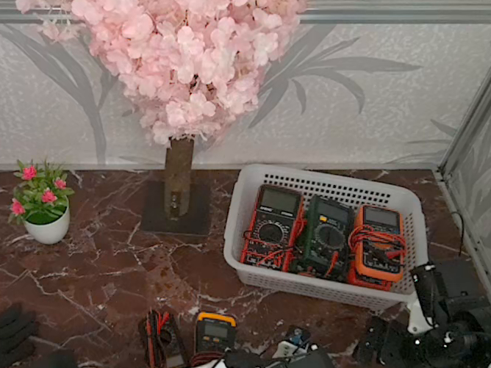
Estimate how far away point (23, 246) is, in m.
1.099
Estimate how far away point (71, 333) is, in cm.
98.1
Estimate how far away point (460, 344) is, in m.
0.559
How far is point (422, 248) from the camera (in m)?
0.978
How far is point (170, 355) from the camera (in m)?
0.908
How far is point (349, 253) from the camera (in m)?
1.007
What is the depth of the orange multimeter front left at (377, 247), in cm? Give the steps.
Actual size: about 10.1 cm
Opposite edges: (348, 247), (406, 247)
Size in pixels = 406 - 348 = 58 px
Focal length: about 540 px
Distance from the camera = focal length * actual size / size in pixels = 540 * 10.1 / 58 = 94.0 cm
